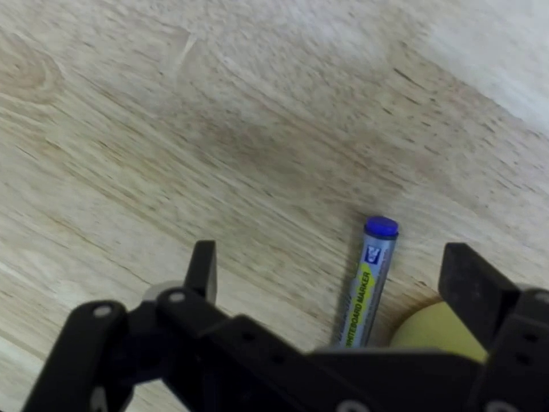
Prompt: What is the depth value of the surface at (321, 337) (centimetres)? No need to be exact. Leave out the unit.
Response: 27

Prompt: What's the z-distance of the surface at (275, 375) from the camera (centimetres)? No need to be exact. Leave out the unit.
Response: 8

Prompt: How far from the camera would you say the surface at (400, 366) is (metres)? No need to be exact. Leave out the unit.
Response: 0.09

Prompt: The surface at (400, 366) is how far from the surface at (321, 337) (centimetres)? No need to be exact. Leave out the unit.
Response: 19

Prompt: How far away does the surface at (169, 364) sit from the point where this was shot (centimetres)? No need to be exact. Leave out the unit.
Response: 11

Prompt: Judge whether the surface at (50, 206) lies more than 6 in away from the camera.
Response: yes

